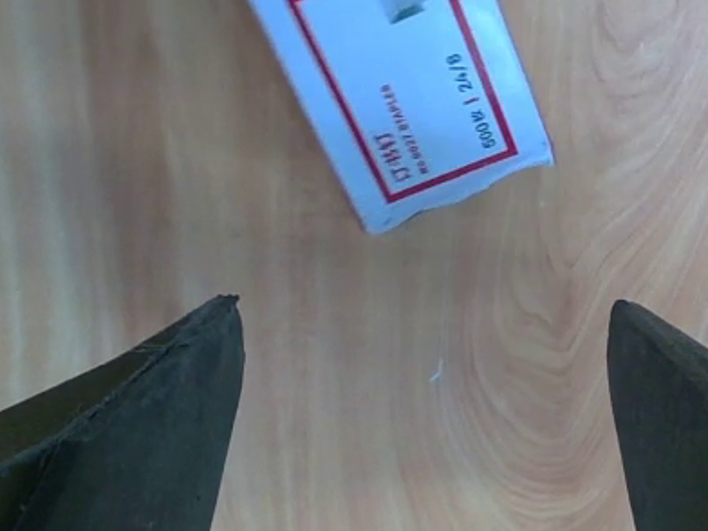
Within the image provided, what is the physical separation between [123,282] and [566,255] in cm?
9.6

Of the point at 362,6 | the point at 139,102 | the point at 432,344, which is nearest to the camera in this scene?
the point at 362,6

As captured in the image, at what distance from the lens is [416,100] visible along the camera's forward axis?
13.7 centimetres

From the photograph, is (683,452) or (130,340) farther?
(130,340)

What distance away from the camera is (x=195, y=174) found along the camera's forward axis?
0.526 feet

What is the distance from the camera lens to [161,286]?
0.17 m

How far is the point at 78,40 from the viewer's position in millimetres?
147

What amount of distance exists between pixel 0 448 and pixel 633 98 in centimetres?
12.2

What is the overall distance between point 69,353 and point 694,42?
0.491 ft

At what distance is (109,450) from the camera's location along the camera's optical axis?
0.297ft

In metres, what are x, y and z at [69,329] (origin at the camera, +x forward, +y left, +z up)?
(0.182, 0.063, -0.014)

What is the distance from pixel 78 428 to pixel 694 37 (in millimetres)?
123

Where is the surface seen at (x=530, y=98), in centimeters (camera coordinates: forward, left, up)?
(13.6, -3.2, 3.0)

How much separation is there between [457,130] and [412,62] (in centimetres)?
1.5

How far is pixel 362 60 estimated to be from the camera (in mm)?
134

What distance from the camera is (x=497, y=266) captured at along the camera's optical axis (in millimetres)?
169

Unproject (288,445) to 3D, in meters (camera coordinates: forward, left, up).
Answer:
(0.198, 0.016, -0.044)

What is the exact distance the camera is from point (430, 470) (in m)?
0.20

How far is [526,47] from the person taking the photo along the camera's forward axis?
0.14 meters

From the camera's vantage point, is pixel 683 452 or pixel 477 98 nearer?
pixel 683 452

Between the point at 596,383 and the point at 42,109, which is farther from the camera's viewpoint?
the point at 596,383

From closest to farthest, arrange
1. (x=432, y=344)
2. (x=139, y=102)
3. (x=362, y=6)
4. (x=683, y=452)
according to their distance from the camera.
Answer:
(x=683, y=452)
(x=362, y=6)
(x=139, y=102)
(x=432, y=344)
